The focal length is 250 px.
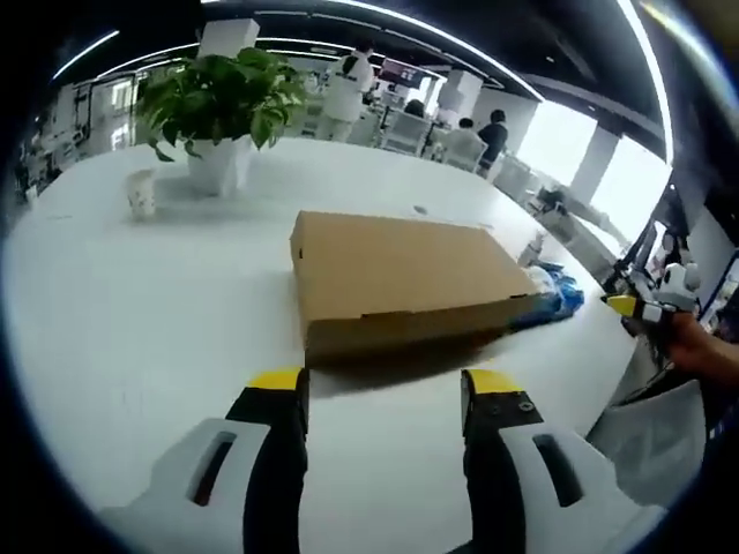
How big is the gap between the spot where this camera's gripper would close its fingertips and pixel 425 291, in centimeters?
11.2

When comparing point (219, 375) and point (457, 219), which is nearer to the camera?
point (219, 375)

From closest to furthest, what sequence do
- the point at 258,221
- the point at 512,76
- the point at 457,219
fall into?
the point at 258,221
the point at 457,219
the point at 512,76

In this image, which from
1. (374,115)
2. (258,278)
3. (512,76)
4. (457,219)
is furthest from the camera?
(512,76)

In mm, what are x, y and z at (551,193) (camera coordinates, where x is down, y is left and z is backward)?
(-1368, -3171, -3570)

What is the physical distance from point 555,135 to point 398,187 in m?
5.41

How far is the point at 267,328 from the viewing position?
0.25 metres

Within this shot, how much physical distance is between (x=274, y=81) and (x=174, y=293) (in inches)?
16.32

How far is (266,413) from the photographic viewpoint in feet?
0.22

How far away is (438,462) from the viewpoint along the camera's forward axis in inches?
6.97

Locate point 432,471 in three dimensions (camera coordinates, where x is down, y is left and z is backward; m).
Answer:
(0.194, -0.050, -0.168)

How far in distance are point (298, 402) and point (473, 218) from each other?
68.8 cm

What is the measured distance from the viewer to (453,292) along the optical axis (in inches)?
9.14

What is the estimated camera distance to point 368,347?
221 mm

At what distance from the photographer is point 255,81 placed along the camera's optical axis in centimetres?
29.1

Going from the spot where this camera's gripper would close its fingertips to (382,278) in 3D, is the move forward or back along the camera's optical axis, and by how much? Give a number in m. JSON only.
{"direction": "forward", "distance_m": 0.097}

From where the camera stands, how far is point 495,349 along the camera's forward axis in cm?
31.0

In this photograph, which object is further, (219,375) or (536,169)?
(536,169)

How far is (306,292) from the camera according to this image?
0.19 metres

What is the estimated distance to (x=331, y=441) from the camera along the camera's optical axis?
0.575 ft

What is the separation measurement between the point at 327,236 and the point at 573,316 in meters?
0.56

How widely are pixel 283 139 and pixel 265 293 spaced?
32.67 inches

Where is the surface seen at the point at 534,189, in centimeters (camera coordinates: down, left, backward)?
(-133.6, -265.8, -347.0)

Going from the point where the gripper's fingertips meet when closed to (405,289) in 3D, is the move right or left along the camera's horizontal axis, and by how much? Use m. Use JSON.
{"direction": "right", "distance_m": 0.026}

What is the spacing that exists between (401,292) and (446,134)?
139.14 inches

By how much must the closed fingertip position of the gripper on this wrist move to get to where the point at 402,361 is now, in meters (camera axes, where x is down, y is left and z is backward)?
(0.057, -0.028, -0.138)

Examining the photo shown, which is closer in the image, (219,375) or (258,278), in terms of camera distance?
(219,375)
